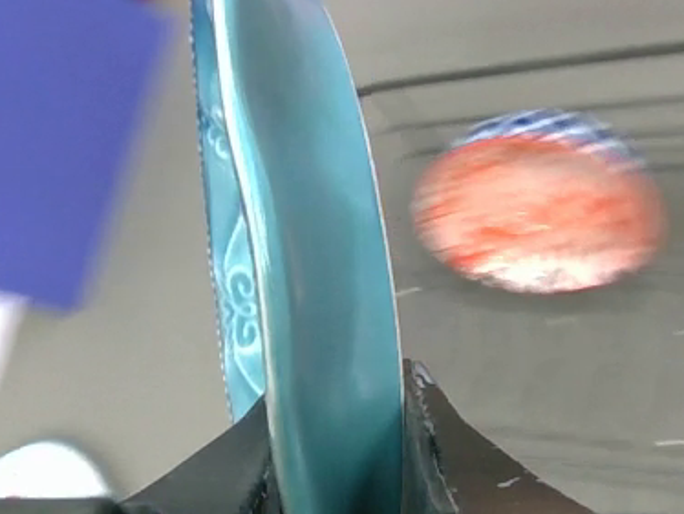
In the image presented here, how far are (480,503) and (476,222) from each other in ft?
1.04

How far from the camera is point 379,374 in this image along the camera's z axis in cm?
11.5

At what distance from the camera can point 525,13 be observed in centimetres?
49.3

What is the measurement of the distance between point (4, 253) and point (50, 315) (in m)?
0.12

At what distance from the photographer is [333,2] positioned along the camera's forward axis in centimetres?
58.8

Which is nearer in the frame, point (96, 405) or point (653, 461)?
point (653, 461)

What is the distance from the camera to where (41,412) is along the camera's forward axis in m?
0.65

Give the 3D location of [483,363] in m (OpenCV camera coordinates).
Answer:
(0.089, 0.067, 0.444)

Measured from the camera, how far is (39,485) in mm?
607

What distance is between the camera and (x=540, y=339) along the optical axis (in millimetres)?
430

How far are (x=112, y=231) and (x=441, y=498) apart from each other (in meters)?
0.61

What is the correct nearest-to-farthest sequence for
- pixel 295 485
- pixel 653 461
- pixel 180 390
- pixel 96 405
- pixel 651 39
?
1. pixel 295 485
2. pixel 653 461
3. pixel 651 39
4. pixel 180 390
5. pixel 96 405

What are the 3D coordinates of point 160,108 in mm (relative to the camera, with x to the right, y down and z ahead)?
(-167, -135, 664)

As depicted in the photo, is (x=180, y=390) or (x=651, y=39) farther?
(x=180, y=390)

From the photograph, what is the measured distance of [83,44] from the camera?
590mm

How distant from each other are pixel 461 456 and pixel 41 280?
1.881ft

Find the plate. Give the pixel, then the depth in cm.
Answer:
[297,213], 10.2 cm

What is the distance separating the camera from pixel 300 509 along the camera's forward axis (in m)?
0.08
